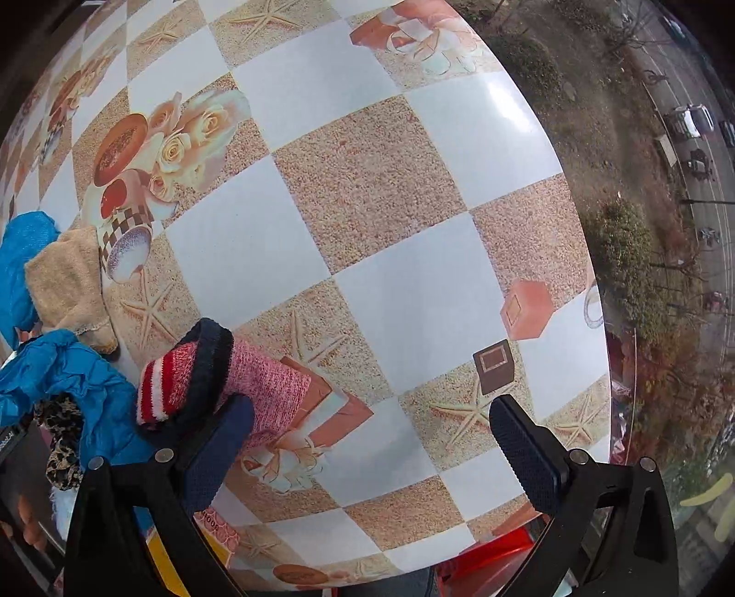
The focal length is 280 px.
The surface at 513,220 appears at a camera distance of 11.3 centimeters.
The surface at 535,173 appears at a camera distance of 10.8 centimeters.
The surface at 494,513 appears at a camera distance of 15.4 centimeters.
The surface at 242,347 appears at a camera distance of 11.2 centimeters.
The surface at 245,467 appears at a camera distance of 14.1 centimeters.
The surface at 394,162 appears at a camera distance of 10.8 centimeters.
